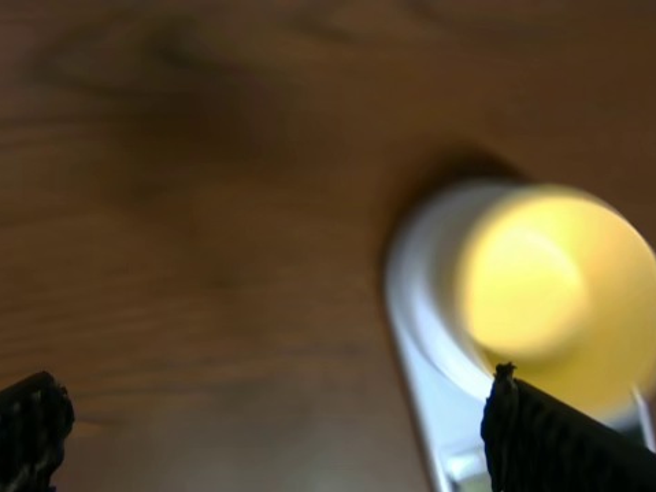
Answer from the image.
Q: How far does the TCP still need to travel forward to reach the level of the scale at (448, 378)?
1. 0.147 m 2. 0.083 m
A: 1. 0.147 m
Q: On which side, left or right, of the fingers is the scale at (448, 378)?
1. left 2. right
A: 2. right
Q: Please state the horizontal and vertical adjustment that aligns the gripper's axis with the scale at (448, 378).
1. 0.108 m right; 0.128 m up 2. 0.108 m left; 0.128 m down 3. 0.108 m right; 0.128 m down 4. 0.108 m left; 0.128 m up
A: 3. 0.108 m right; 0.128 m down
